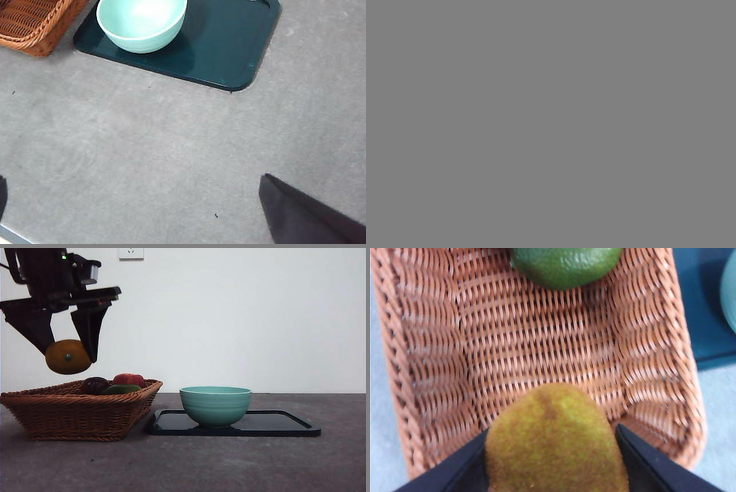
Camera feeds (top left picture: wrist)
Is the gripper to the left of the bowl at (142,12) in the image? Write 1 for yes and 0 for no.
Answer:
1
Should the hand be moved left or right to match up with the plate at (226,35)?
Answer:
Right
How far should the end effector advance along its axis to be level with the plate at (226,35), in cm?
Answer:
Roughly 36.5 centimetres
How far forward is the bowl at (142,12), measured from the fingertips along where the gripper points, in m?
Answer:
Roughly 0.412 metres
